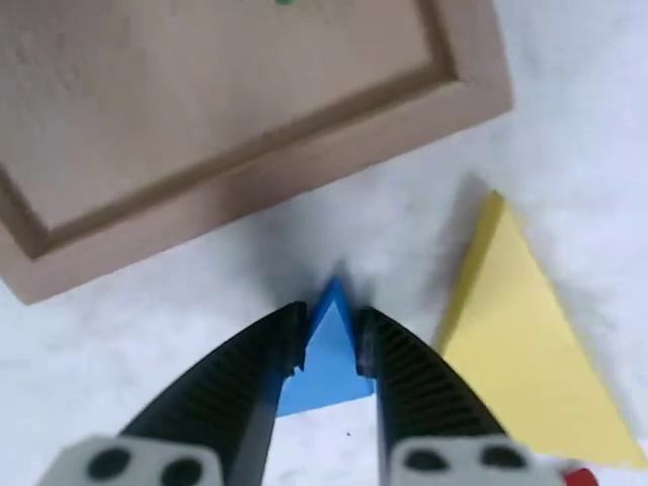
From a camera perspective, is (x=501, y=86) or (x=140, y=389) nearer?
(x=501, y=86)

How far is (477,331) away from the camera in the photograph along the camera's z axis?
0.122 m

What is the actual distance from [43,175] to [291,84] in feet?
0.199

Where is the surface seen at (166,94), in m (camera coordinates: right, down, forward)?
(-0.033, -0.030, 0.099)

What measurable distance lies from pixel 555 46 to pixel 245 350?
95 mm

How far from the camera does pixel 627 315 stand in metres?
0.131

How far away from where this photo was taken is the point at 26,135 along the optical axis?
0.102 meters

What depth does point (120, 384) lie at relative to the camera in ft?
0.450

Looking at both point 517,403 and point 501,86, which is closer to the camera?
point 501,86

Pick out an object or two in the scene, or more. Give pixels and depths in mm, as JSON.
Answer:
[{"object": "light blue triangle", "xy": [326, 363], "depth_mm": 118}, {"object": "yellow triangle", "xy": [516, 344], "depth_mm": 125}]

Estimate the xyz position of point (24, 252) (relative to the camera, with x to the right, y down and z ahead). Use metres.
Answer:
(-0.070, 0.004, 0.110)

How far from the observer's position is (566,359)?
128mm

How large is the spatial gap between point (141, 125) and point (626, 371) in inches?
6.02

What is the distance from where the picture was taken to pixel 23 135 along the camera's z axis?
0.102 meters

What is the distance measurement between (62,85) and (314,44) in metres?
0.054

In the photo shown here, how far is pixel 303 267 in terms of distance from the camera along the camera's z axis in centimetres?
12.2

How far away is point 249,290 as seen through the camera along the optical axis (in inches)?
4.93

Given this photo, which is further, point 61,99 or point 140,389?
point 140,389
